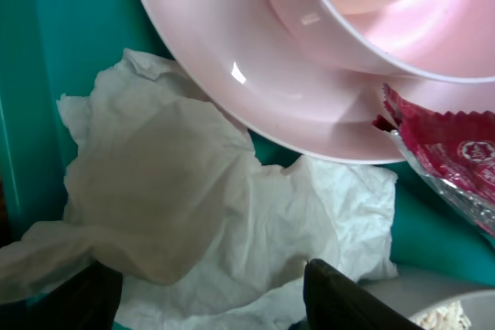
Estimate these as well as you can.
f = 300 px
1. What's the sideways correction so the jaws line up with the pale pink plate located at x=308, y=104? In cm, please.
4.0 cm right
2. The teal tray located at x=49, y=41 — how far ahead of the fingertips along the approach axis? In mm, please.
Approx. 52 mm
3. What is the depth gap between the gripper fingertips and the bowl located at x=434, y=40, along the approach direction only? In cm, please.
Approx. 6.6 cm
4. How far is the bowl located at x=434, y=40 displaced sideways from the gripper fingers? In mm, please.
95 mm right
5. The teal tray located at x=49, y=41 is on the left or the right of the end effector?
Left
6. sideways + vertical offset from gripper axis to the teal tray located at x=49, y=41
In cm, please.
6.2 cm left; 6.5 cm up
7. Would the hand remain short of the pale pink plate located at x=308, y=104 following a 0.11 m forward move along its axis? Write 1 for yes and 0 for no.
0
